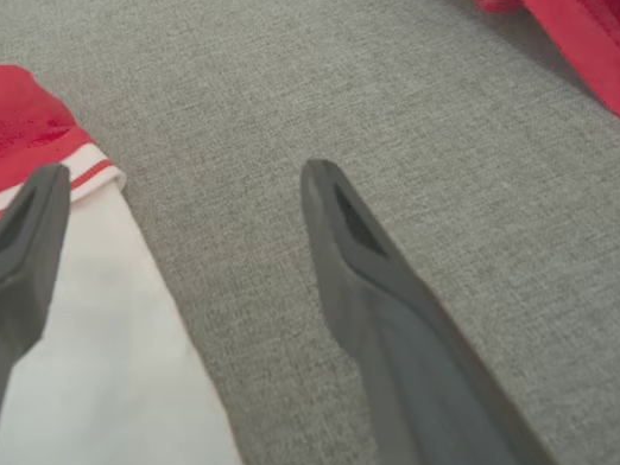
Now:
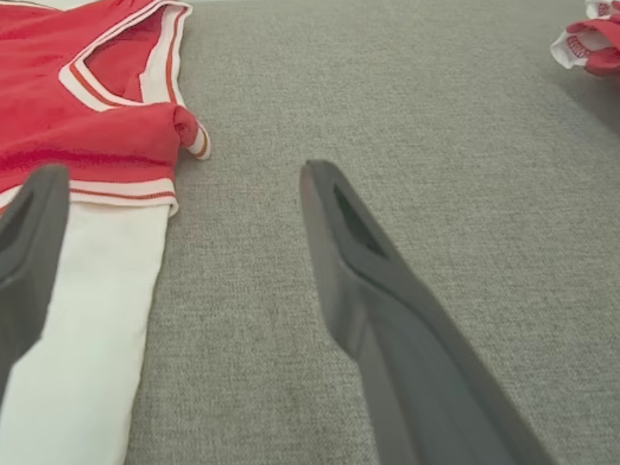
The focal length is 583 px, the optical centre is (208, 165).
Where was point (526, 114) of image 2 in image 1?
[341, 13]
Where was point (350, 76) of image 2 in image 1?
[122, 26]
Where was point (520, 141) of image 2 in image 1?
[333, 56]
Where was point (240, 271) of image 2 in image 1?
out of view
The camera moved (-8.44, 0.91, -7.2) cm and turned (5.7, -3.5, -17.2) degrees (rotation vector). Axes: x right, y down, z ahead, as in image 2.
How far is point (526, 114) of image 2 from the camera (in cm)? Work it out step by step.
Same point in image 1: (341, 13)
Lens distortion: small
Corrected for the turn = (341, 13) rotated by (-5.7, 3.5, 17.2) degrees = (407, 122)
Shift in x = 407 - 526 = -119 px
Pixels from centre = 407 - 208 = 199 px
Depth = (focal length * move right - pixels from centre * move ahead) / shift = (583 * (-8.44) - 199 * (-7.2)) / (-119) = (-4920.52 - (-1432.8)) / (-119) = -3487.72 / (-119) = 29.3 cm
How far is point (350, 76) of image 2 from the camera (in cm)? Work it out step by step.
Same point in image 1: (122, 26)
Lens distortion: small
Corrected for the turn = (122, 26) rotated by (-5.7, 3.5, 17.2) degrees = (194, 72)
Shift in x = 194 - 350 = -156 px
Pixels from centre = 194 - 208 = -14 px
Depth = (focal length * move right - pixels from centre * move ahead) / shift = (583 * (-8.44) - (-14) * (-7.2)) / (-156) = (-4920.52 - 100.8) / (-156) = -5021.32 / (-156) = 32.2 cm
